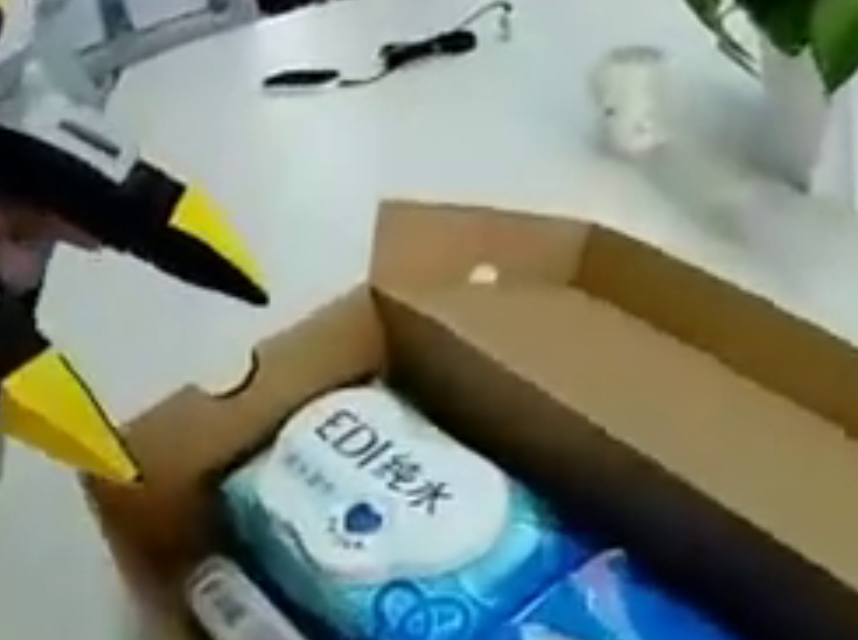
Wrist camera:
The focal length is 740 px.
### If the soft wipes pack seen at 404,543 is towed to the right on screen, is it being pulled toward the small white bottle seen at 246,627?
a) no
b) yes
a

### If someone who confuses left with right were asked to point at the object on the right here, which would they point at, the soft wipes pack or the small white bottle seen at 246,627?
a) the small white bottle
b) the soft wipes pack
a

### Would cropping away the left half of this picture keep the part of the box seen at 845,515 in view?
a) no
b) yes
b

